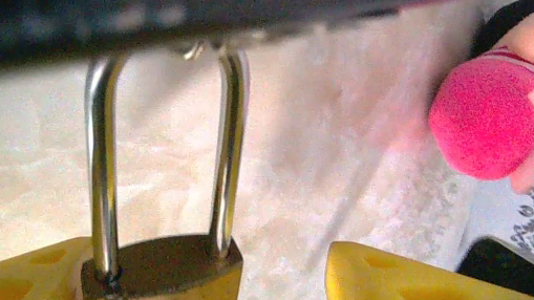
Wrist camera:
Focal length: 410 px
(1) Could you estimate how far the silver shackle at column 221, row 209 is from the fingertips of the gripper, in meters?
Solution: 0.019m.
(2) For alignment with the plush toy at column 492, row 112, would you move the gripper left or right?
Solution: Right.
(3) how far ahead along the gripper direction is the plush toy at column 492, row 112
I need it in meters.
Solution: 0.164m.
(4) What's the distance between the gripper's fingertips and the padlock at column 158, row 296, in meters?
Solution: 0.024m.
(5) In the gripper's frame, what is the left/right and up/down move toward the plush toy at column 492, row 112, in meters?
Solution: Right by 0.177m / down by 0.044m.
